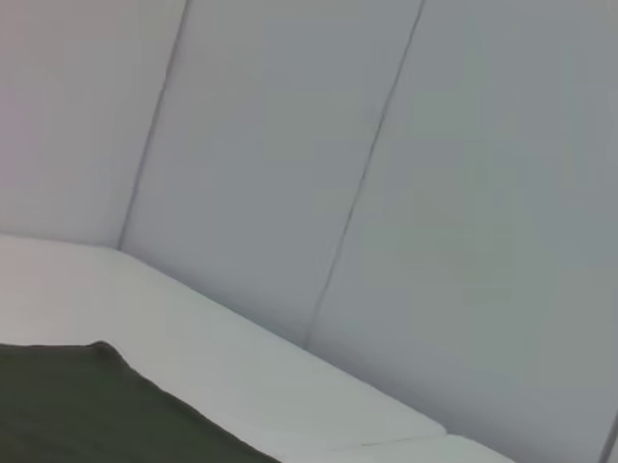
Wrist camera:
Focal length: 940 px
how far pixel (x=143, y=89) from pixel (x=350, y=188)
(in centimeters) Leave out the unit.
32.5
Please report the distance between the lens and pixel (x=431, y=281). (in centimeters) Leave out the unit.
103.0
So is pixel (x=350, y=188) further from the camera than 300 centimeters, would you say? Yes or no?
no
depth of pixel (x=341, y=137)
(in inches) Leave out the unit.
43.9
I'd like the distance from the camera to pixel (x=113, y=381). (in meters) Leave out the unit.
0.759
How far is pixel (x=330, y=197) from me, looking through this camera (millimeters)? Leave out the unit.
1116
